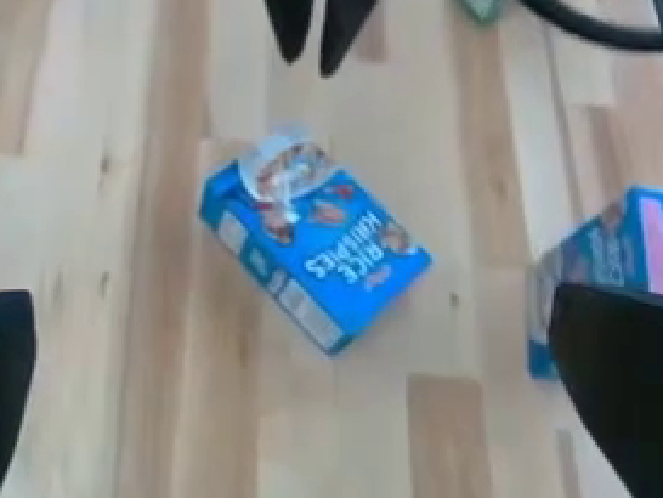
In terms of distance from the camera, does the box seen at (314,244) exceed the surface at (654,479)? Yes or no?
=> yes
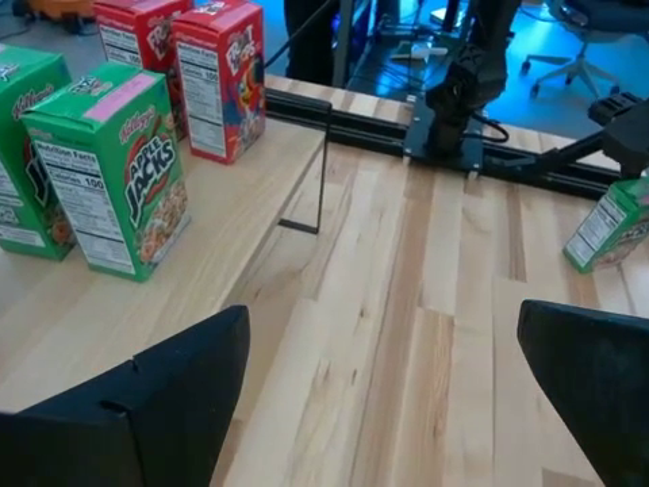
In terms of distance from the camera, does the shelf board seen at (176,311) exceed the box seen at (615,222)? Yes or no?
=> no
